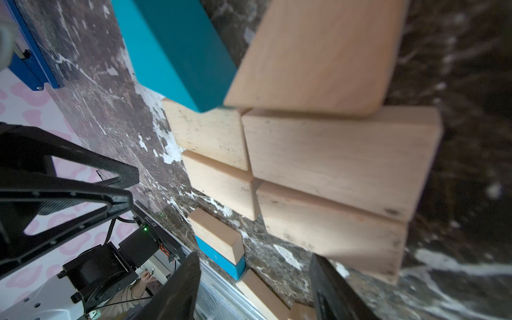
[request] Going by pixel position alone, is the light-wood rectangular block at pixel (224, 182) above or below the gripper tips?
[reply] Above.
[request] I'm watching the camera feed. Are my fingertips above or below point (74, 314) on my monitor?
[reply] Above.
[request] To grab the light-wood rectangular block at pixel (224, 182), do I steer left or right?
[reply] left
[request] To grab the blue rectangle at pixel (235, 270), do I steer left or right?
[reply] left
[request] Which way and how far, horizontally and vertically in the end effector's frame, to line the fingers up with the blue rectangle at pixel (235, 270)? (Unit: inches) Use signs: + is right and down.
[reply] [-1, 3]
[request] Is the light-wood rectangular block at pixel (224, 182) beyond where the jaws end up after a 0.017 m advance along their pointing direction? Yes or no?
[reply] Yes.
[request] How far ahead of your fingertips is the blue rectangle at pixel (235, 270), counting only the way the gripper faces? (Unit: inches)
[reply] 2
